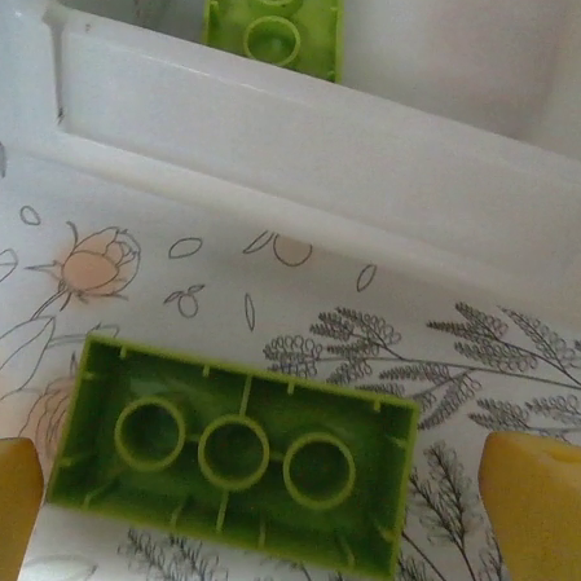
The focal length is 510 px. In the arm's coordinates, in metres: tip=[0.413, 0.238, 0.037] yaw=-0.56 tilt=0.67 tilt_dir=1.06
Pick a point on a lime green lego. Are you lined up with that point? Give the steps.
Lime green lego: at (232, 452)
Spot straight below the gripper: (261, 459)
Gap right in the image: about -0.006 m
Gap up in the image: about 0.001 m
Image right, in the arm's axes = (cos(yaw), sin(yaw)) = (cos(-0.56), sin(-0.56)) = (0.847, -0.531)
Image up, in the arm's axes = (-sin(yaw), cos(yaw)) = (0.531, 0.847)
Move = gap right * image right + gap up * image up = -0.006 * (0.847, -0.531) + 0.001 * (0.531, 0.847) = (-0.005, 0.004) m
New position = tip + move = (0.413, 0.238) + (-0.005, 0.004) = (0.408, 0.242) m
Distance to move = sqrt((-0.005)^2 + 0.004^2) = 0.006 m
Lined up (within 0.02 m)? 0.006 < 0.02, so yes
